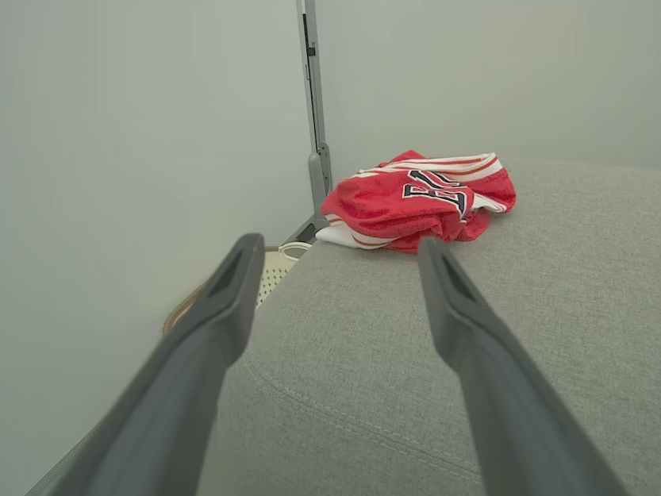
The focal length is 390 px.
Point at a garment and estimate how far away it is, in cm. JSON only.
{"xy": [415, 198], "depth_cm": 35.2}
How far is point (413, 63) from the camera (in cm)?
91.9
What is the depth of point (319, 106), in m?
1.07
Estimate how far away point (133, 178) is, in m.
0.55
